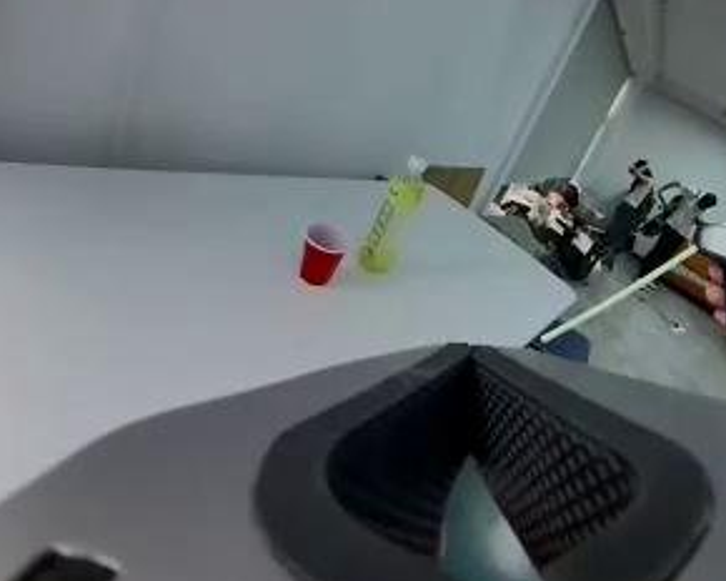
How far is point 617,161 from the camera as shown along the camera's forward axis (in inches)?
148.90

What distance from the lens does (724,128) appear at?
293.2 centimetres

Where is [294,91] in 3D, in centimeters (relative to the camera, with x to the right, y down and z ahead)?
(-18.2, -45.3, 82.3)

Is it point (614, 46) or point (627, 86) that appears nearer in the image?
point (614, 46)

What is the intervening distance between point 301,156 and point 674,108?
15.934ft

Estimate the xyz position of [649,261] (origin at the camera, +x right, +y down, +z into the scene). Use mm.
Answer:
(3478, -156, 3846)

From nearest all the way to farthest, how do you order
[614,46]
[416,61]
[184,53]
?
1. [184,53]
2. [416,61]
3. [614,46]

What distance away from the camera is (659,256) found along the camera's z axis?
3.751m

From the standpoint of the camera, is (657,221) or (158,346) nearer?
(158,346)

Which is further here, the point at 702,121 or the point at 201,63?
the point at 702,121

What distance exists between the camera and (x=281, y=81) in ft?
2.571

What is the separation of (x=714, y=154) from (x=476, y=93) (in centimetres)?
424.9

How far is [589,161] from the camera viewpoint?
13.005ft

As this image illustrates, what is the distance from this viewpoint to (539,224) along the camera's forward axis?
2.952m

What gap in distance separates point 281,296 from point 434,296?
270 mm

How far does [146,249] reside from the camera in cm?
53.0

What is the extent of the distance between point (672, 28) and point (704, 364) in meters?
3.449

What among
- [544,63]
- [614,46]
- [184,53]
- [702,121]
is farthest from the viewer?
[702,121]

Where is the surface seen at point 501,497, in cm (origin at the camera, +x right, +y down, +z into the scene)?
(3.5, 6.1, 10.3)

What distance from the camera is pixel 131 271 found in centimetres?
49.3

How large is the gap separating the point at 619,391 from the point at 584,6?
226.4cm

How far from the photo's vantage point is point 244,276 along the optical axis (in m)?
0.569

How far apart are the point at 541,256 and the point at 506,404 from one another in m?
1.834
